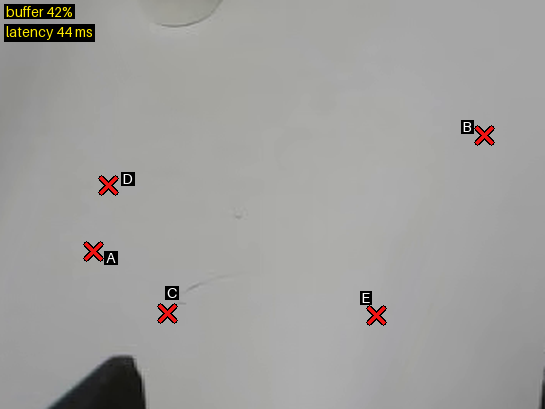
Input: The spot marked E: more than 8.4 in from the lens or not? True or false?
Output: true
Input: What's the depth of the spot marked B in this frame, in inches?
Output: 16.5 in
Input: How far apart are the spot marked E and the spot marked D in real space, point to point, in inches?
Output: 6.9 in
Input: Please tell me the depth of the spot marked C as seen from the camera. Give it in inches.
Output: 15.2 in
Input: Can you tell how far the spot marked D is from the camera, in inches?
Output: 17.4 in
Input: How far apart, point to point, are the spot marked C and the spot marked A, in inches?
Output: 2.4 in
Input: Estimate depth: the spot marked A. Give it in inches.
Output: 16.4 in
